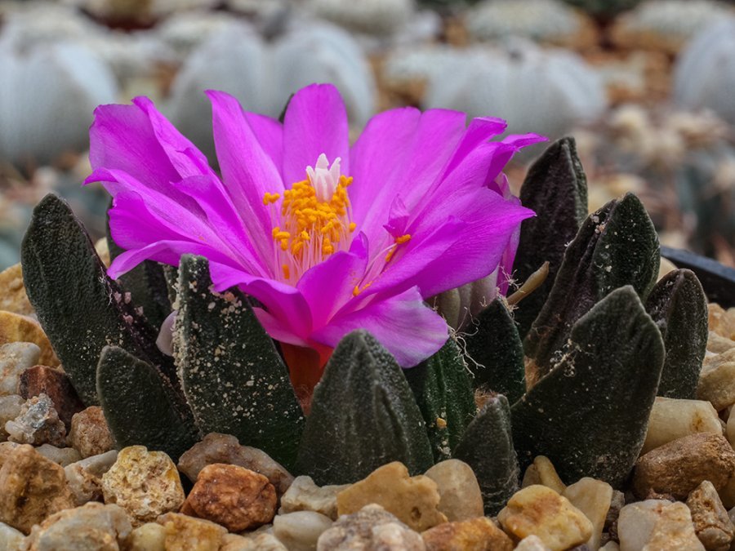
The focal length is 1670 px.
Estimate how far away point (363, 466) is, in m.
0.14
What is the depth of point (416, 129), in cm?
16.5
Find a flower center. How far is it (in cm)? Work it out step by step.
Location: (312, 219)
Endpoints: (286, 281), (336, 158)
Apparent size = sqrt((336 - 286)^2 + (281 - 158)^2) = 133 px
Physical size ≈ 1.2 cm
Depth = focal length * physical size / apparent size = 1670 * 1.2 / 133 = 15.1 cm
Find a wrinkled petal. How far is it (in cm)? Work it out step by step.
Location: (244, 169)
Endpoints: (221, 92), (275, 270)
Apparent size = sqrt((275 - 221)^2 + (270 - 92)^2) = 186 px
Physical size ≈ 1.8 cm
Depth = focal length * physical size / apparent size = 1670 * 1.8 / 186 = 16.2 cm
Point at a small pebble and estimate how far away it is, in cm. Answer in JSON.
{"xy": [233, 457], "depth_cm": 14.7}
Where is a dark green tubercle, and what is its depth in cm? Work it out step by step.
Location: (233, 367)
Endpoints: (182, 256), (287, 467)
Apparent size = sqrt((287 - 182)^2 + (467 - 256)^2) = 236 px
Physical size ≈ 2.0 cm
Depth = focal length * physical size / apparent size = 1670 * 2.0 / 236 = 14.2 cm
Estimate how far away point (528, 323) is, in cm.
17.1
